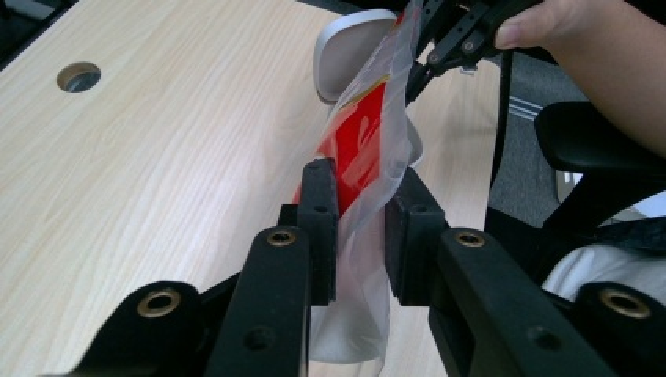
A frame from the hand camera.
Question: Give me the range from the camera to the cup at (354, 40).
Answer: 249 millimeters

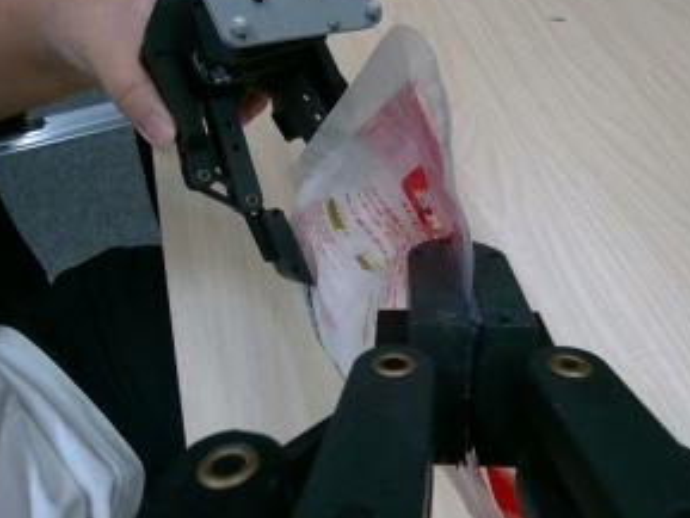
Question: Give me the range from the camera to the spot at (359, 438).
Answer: 59 millimeters

